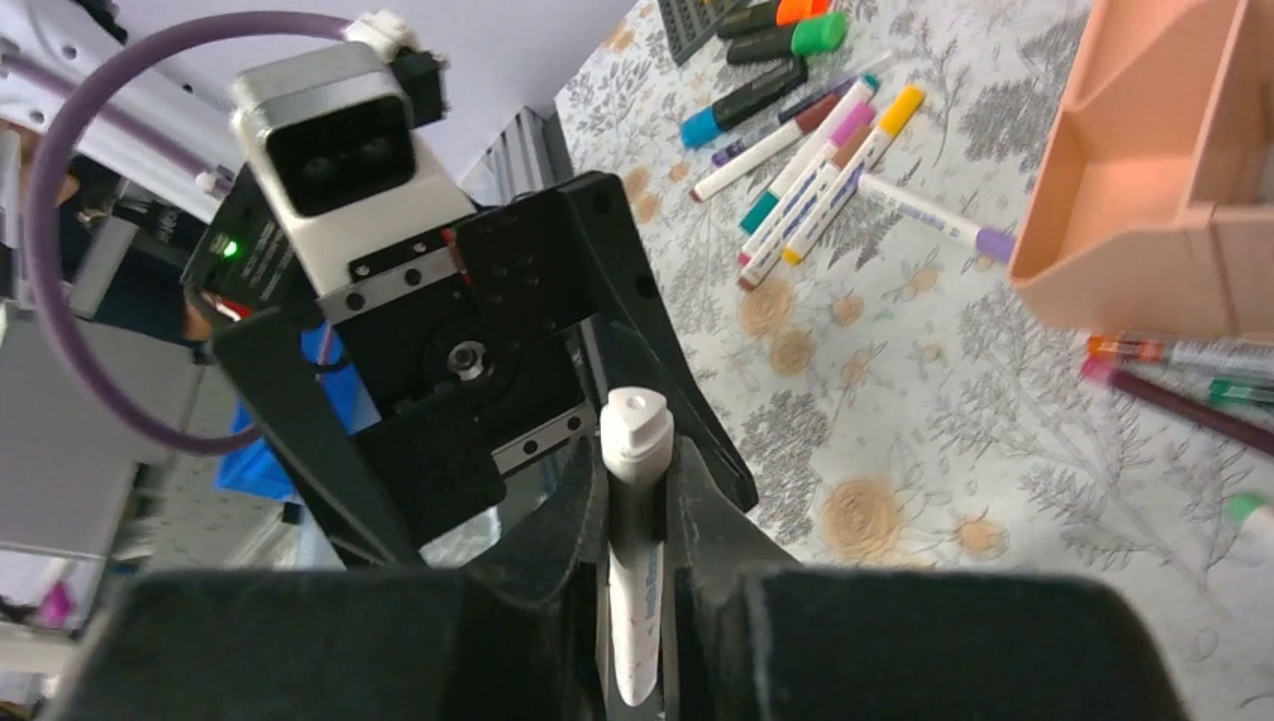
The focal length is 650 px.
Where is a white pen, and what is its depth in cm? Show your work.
Position in the image: (896, 119)
Opposite edges: (786, 261), (918, 89)
Apparent size = √((918 − 786)² + (261 − 89)²) = 217 px
True size ≈ 12.3 cm
Distance = focal length × true size / apparent size = 650 × 12.3 / 217 = 36.8 cm
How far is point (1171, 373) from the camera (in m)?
0.246
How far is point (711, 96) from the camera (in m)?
0.530
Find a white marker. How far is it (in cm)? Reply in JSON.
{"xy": [634, 413], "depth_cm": 11.6}
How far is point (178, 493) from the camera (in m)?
2.099
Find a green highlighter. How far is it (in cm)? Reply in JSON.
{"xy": [812, 36], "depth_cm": 44.5}
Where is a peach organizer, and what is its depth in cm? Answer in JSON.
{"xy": [1144, 256], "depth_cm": 20.5}
